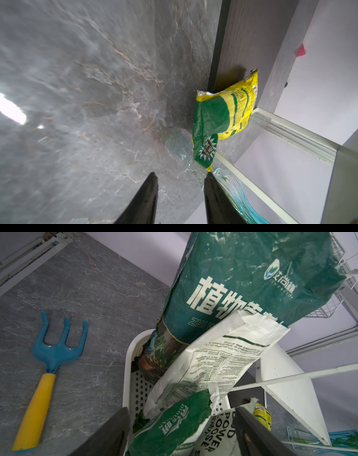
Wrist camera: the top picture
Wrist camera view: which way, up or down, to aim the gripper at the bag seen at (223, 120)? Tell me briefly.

Up, in its own frame.

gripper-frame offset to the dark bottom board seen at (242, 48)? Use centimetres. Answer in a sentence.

Travel 8.7 centimeters to the right, 7.9 centimeters up and 13.3 centimeters forward.

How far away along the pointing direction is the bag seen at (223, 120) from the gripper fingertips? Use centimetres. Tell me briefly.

6.5 centimeters along the approach axis.

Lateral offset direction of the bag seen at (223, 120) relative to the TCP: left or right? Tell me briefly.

Should be right.

